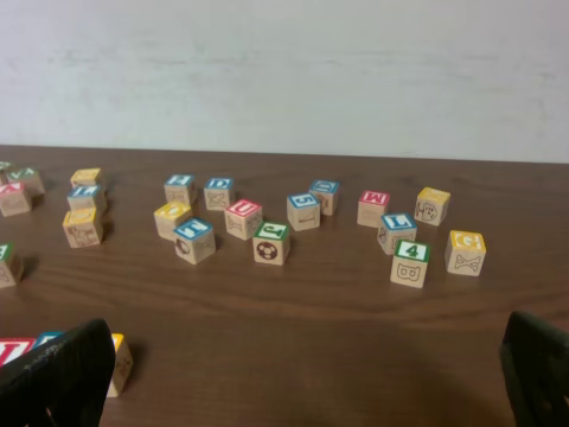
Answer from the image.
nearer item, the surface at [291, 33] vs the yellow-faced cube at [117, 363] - The yellow-faced cube at [117, 363].
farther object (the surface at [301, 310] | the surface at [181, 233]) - The surface at [181, 233].
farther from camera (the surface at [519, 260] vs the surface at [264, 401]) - The surface at [519, 260].
